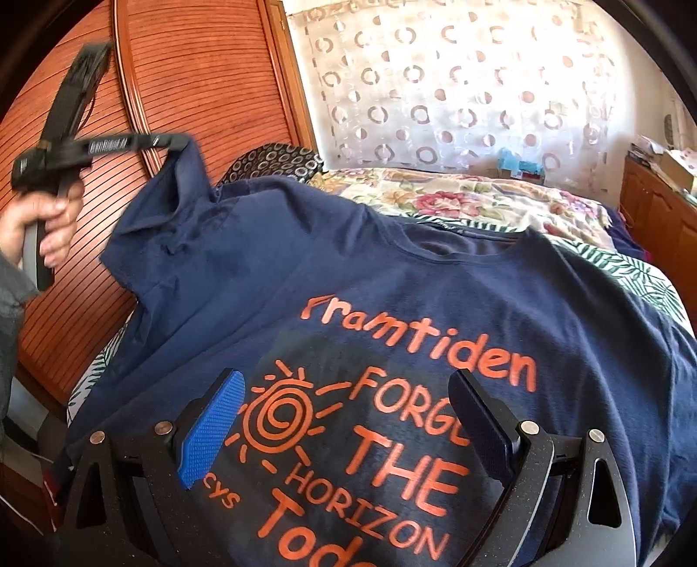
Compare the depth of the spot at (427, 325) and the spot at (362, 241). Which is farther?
the spot at (362, 241)
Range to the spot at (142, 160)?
55.9 cm
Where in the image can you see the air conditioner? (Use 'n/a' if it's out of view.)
n/a
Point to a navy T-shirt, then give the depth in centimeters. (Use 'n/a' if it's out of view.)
(392, 279), 26.1 cm
